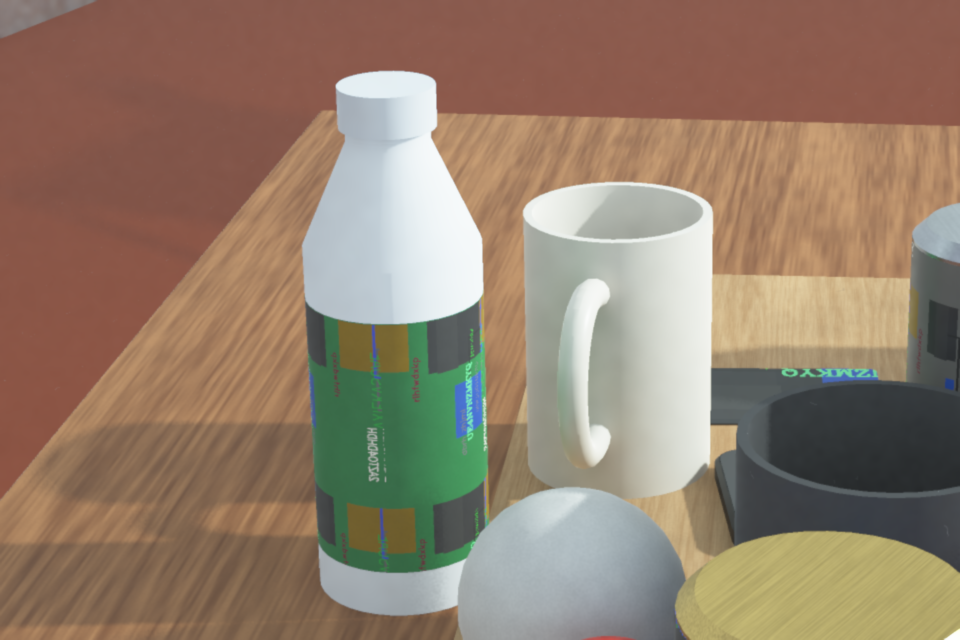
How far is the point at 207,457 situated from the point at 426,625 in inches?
6.11

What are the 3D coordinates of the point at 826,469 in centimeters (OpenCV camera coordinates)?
(10.0, 4.3, 68.9)

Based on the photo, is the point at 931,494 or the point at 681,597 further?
the point at 931,494

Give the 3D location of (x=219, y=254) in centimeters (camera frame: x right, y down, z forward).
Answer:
(-11.8, -3.0, 107.7)

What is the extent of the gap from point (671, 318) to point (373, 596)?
0.144 m

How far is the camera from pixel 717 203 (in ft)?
3.697

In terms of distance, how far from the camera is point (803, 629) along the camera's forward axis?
0.486 m

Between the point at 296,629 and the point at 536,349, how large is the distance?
14.1cm

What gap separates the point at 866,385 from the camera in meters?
0.681

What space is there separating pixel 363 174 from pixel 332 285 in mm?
35

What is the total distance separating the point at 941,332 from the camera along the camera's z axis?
26.54 inches

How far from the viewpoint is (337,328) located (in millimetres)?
723

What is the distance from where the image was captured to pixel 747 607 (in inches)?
19.49

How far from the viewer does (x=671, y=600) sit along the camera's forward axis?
666 millimetres

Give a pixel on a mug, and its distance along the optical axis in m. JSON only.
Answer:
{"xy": [618, 337], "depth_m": 0.805}

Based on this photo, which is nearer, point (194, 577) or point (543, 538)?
point (543, 538)

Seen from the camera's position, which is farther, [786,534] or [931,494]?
[931,494]

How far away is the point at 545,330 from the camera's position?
2.685 feet
